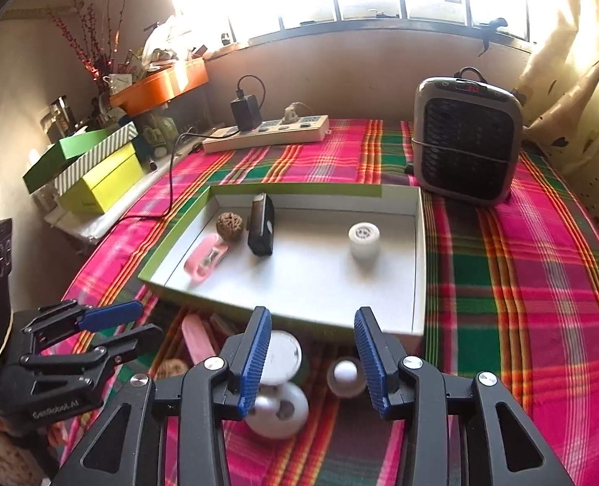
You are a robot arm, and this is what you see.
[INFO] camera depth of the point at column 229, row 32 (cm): 49
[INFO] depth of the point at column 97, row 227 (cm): 40
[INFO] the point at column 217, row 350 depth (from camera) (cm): 17
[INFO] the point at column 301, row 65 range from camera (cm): 49
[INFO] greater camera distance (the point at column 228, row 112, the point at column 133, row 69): point at column 228, row 112
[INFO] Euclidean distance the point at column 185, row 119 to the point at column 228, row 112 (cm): 12
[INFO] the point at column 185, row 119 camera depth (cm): 57
